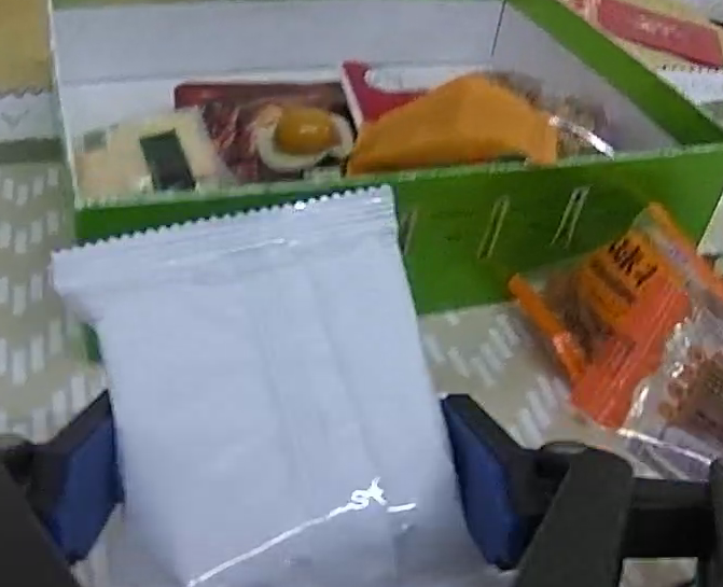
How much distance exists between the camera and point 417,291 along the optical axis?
0.987 ft

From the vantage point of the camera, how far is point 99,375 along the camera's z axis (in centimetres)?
26.4

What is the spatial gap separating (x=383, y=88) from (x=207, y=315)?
273mm

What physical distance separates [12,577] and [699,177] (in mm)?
320

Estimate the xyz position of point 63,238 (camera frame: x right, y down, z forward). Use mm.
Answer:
(-122, -21, 314)

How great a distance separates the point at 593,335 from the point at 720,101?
33.1cm

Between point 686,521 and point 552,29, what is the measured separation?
389 mm

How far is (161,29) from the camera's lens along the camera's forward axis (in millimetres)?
402

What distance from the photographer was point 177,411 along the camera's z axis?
0.414 feet

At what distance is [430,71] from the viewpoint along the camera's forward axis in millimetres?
479

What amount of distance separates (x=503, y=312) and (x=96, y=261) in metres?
0.218

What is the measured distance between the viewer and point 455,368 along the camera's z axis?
295mm

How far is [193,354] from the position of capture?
0.424 ft

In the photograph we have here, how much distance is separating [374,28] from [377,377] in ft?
1.175

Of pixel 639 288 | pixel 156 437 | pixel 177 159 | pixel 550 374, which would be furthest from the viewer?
pixel 177 159

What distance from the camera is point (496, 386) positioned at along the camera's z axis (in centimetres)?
29.1

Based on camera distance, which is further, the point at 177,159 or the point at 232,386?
the point at 177,159

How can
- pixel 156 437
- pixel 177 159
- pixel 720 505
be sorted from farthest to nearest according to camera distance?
1. pixel 177 159
2. pixel 156 437
3. pixel 720 505

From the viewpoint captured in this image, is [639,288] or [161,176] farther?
[161,176]

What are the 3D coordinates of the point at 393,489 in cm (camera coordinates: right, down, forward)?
(0.5, 3.2, 12.8)

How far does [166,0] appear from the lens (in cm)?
39.3

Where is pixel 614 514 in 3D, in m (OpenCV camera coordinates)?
(0.030, 0.026, 0.088)

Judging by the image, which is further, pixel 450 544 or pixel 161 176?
pixel 161 176
